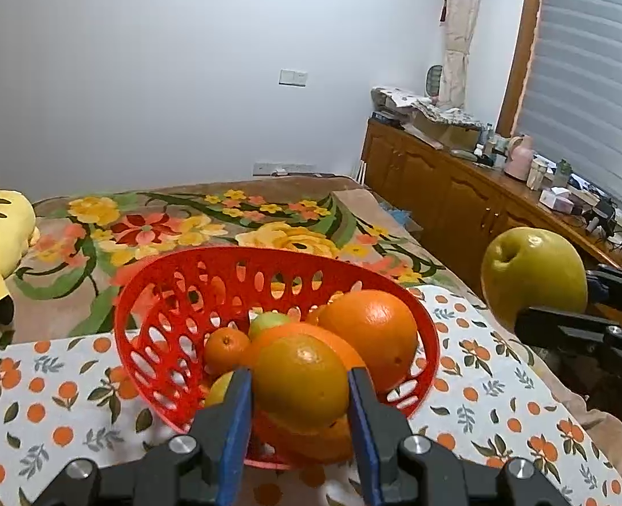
pixel (473, 265) or the red basket at (146, 329) farther away: Pixel (473, 265).
pixel (329, 318) or pixel (572, 184) farther away: Pixel (572, 184).
pixel (119, 450) or pixel (76, 85) farther away: Pixel (76, 85).
pixel (326, 210) camera distance: 1.36 m.
